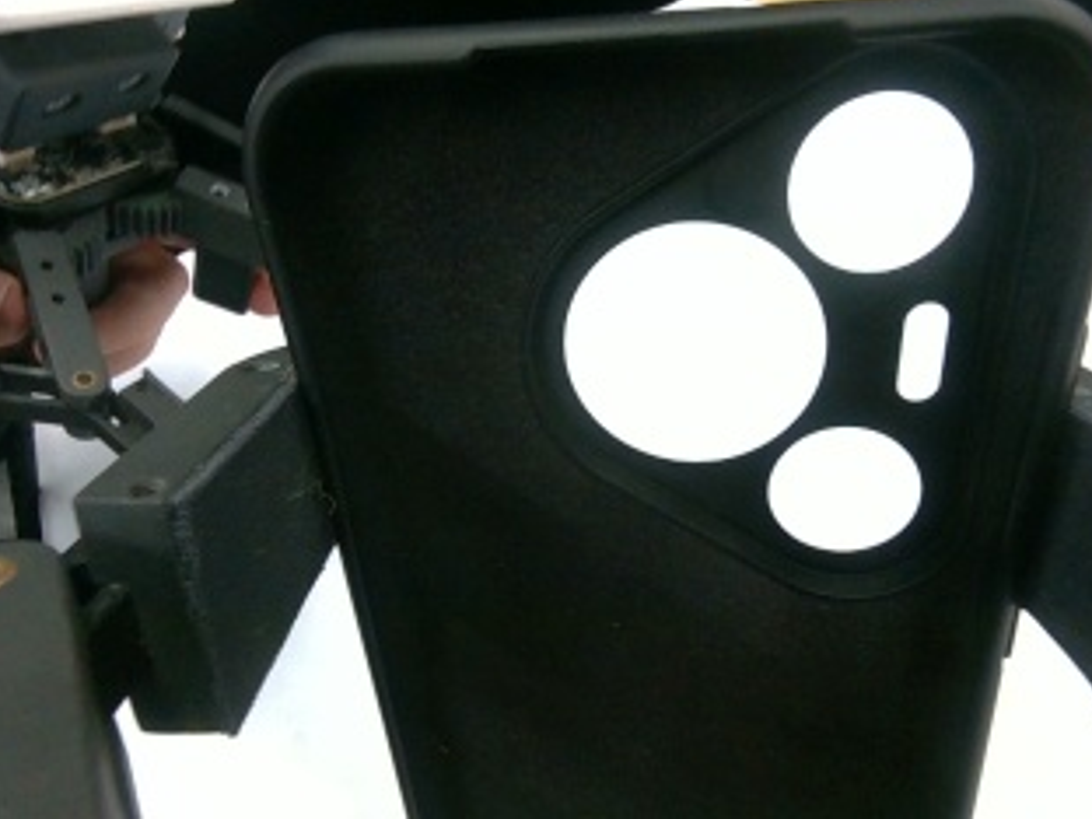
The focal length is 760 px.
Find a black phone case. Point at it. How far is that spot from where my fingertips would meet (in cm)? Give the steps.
Where the fingertips would meet: at (649, 457), depth: about 11.2 cm
Black phone case: at (645, 663), depth: about 9.5 cm
Forward = object depth - fingertip depth = 9.5 - 11.2 = -1.7 cm
Right of the fingertips: about -0.2 cm
Down from the fingertips: about 2.4 cm
Straight-line distance = sqrt(forward^2 + right^2 + down^2) = sqrt((-1.7)^2 + (-0.2)^2 + 2.4^2) = 2.9 cm
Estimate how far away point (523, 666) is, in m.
0.096
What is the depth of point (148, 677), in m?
0.070
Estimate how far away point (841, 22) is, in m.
0.068
